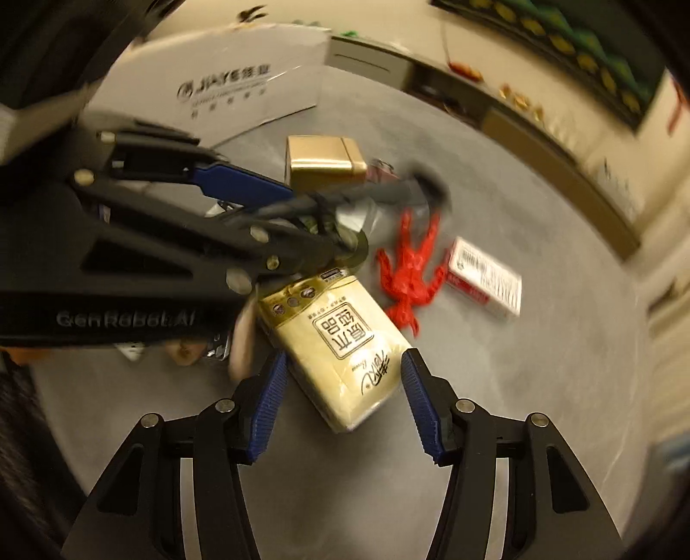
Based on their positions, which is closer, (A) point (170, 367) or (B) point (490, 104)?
(A) point (170, 367)

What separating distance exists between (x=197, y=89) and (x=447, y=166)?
0.296m

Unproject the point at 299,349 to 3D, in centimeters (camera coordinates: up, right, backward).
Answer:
(-3.0, -2.0, -11.9)

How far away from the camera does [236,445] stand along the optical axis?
6.2 cm

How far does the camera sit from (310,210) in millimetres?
129

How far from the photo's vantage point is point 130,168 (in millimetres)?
91

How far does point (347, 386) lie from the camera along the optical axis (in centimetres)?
11.4

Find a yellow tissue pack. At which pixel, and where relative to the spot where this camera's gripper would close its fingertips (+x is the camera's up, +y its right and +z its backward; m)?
(340,340), offset (0.010, -0.002, 0.005)

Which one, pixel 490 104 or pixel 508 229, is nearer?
pixel 508 229

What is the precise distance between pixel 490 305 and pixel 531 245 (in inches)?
5.38

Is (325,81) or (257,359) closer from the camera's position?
(257,359)

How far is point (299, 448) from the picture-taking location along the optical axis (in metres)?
0.121

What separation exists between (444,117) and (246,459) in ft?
1.848

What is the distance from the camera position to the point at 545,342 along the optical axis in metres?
0.183

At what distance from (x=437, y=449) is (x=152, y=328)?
0.090 m

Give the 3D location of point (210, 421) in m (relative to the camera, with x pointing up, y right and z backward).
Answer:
(-0.041, -0.040, -0.066)

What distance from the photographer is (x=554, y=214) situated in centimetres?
31.3

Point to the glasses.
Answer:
(388,189)

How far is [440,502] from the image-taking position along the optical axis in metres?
0.111
